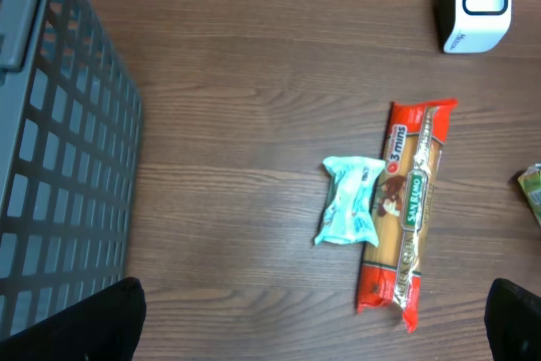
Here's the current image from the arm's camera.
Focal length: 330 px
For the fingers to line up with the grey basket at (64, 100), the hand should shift 19.5 centimeters to the left.
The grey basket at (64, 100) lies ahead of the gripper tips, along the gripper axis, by 18.5 centimeters.
